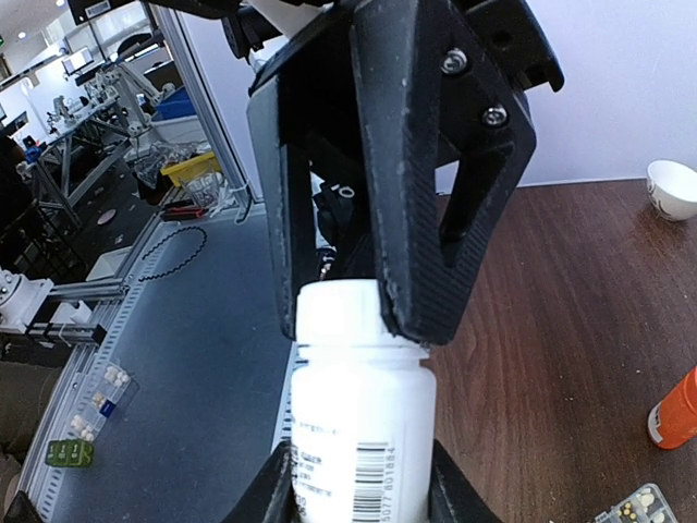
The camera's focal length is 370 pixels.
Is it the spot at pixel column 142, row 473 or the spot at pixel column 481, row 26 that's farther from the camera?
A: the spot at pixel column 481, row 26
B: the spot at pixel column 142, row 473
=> B
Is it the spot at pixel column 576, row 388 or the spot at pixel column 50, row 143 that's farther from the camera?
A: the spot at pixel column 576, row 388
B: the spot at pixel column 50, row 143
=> B
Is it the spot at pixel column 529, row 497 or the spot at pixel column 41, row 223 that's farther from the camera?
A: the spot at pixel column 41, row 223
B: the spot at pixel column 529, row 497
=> A
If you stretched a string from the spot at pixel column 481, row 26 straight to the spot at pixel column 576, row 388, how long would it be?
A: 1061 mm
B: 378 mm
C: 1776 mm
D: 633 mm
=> B
